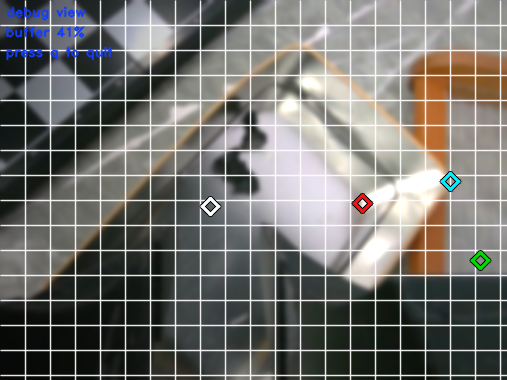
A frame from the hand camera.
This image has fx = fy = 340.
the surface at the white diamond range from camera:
21.4 centimeters
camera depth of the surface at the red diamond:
23.0 centimeters
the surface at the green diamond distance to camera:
24.0 centimeters
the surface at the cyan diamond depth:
24.6 centimeters
